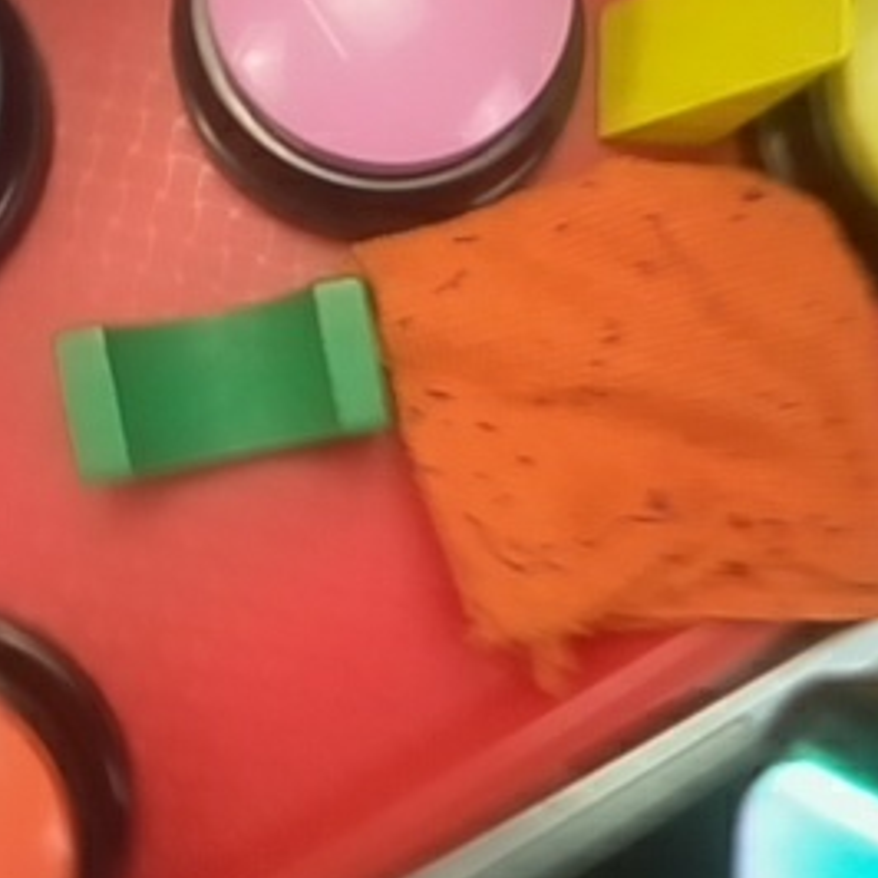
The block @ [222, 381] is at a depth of nine inches.
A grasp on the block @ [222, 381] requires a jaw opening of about one inch.
